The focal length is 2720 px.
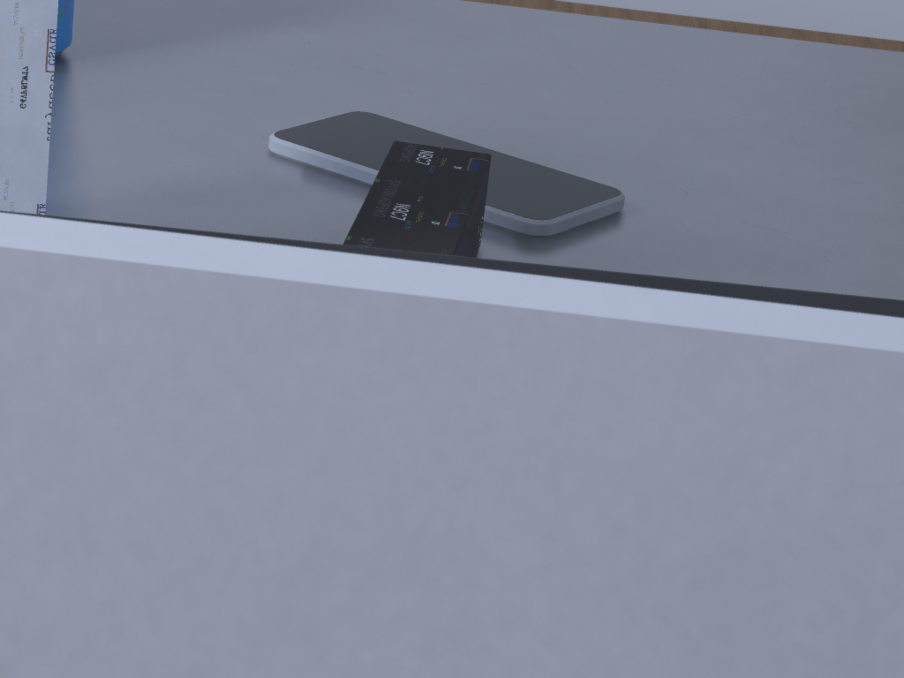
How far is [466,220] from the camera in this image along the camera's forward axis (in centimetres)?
105.6

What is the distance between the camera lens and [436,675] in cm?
54.4

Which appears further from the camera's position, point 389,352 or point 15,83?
point 15,83

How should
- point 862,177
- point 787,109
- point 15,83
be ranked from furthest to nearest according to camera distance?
1. point 787,109
2. point 862,177
3. point 15,83

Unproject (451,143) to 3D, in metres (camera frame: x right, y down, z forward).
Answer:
(0.000, -0.091, 1.270)

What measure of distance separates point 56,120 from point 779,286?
350 mm

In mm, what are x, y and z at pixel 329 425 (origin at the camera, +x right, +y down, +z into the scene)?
(-24, 17, 526)

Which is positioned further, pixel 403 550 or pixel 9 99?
pixel 9 99

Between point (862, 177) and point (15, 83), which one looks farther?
point (862, 177)

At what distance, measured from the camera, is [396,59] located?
4.708 feet

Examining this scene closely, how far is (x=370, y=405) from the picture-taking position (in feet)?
1.720

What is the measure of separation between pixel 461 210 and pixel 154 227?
495 mm

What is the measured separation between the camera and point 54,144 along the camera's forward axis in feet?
4.025

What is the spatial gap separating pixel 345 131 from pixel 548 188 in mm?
109

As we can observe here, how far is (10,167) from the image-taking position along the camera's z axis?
3.026 ft

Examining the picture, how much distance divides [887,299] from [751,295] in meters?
0.030

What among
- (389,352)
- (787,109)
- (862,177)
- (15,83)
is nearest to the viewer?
(389,352)

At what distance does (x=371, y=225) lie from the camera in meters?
1.036

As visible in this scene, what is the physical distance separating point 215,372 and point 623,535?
3.38 inches

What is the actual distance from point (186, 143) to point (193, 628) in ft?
2.387

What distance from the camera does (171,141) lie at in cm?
125.1

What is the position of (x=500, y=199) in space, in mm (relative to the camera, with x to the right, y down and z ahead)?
(22, -61, 1196)

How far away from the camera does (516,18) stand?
5.091ft
